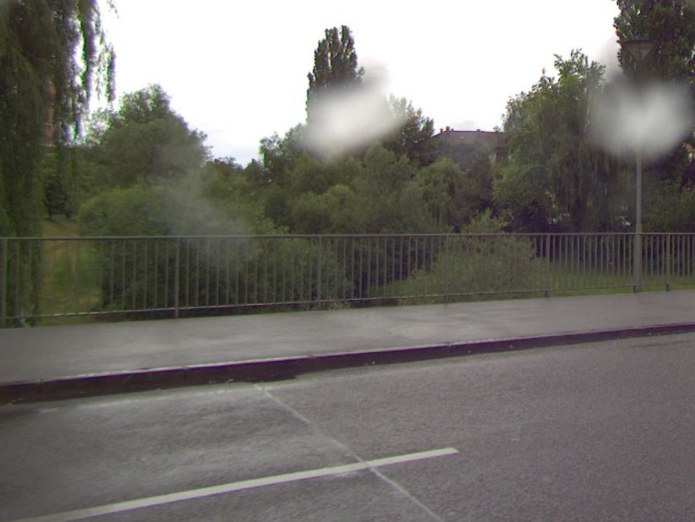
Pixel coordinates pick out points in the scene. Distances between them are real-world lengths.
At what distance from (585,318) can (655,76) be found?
57.5 m

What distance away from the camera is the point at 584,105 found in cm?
6243

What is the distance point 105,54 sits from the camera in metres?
17.0

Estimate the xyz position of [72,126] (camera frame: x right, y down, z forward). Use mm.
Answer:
(-4838, -2379, 15183)

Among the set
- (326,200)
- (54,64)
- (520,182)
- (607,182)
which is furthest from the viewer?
(520,182)

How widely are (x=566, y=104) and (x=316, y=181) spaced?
2396 centimetres

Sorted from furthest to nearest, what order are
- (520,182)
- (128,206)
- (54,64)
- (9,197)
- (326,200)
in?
(520,182)
(326,200)
(128,206)
(9,197)
(54,64)

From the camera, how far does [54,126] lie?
16440 mm

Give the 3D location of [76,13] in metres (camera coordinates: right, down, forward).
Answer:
(-5.01, -4.54, 15.69)

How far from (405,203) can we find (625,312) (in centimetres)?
5064

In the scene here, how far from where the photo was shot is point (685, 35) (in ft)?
187

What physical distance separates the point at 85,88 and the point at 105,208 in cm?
2012

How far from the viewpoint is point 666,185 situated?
60280 mm

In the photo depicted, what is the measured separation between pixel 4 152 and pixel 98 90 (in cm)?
285

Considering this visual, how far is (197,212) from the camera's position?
29.7 meters

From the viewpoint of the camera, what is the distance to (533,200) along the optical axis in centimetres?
7152

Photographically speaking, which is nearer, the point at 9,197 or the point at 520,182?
the point at 9,197

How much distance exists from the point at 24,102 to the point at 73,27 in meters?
1.98

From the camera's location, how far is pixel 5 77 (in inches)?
570

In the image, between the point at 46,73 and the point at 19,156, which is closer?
the point at 46,73

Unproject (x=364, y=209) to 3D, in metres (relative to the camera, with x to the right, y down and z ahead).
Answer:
(1.55, -3.72, 58.93)

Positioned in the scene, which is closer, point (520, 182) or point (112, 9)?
point (112, 9)

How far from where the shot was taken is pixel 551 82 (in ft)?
218
